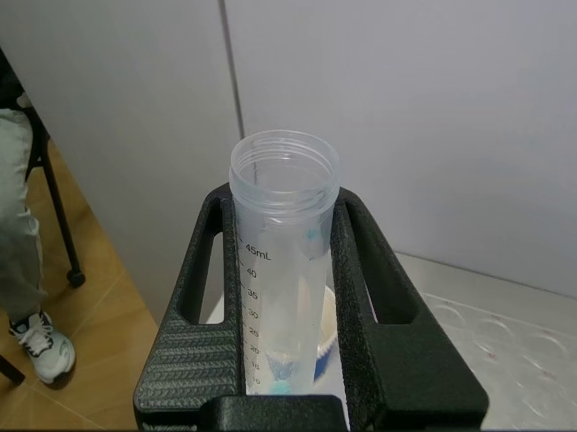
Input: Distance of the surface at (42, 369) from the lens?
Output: 114.1 centimetres.
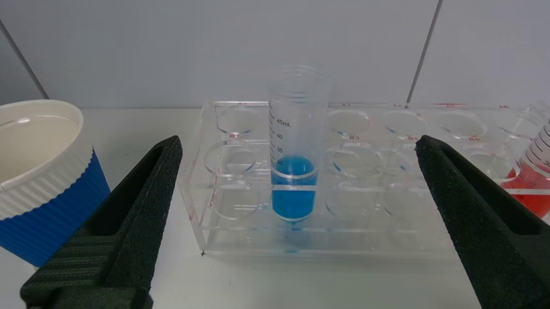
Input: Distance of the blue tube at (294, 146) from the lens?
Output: 14.9 centimetres.
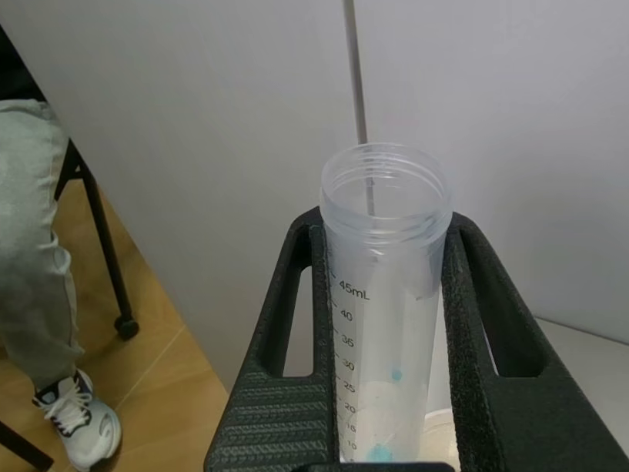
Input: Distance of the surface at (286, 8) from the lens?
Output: 29.4 centimetres.
